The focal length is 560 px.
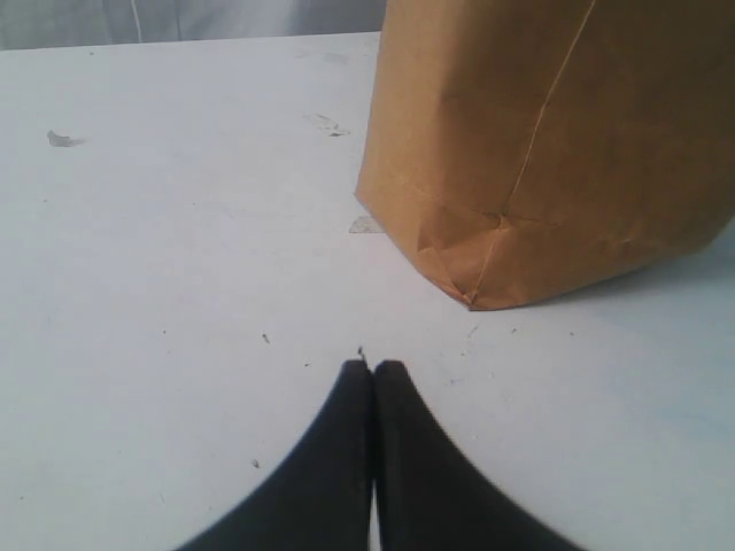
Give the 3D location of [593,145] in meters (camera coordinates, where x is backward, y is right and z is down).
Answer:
(-0.296, 0.119, -0.055)

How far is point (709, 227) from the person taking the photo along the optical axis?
1.195 feet

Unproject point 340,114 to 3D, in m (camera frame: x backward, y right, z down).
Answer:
(-0.540, -0.024, -0.130)

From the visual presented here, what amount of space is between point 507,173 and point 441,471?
24.6 centimetres

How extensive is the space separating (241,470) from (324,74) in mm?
456

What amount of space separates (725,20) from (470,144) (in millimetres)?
127

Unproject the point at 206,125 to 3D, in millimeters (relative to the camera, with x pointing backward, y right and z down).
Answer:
(-499, -140, -110)

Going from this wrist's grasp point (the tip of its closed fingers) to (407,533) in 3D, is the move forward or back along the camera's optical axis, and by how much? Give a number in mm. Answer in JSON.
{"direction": "back", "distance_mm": 58}

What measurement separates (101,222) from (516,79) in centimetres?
28.1

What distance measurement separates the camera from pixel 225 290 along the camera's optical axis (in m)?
0.34

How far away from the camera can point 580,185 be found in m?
0.31

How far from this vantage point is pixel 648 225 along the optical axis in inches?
13.47

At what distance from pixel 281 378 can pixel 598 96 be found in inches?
8.37

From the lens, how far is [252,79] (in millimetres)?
581

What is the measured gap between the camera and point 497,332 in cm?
33.7

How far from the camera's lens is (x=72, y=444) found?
0.26 meters

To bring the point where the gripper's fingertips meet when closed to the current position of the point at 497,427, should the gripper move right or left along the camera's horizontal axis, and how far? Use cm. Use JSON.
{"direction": "right", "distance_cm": 6.5}

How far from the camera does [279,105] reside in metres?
0.54

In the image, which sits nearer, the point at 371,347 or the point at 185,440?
the point at 185,440

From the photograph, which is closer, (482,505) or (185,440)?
(482,505)

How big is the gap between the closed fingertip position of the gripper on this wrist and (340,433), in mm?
34

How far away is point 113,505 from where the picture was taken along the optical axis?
0.24 meters

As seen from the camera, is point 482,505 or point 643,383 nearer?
point 482,505

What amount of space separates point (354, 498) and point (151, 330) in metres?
0.27

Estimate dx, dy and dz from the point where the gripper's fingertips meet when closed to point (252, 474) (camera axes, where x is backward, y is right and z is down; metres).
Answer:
(-0.133, -0.052, 0.068)

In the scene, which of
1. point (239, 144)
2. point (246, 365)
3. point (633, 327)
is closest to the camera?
point (246, 365)

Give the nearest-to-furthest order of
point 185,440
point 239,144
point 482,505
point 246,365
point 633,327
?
point 482,505
point 185,440
point 246,365
point 633,327
point 239,144
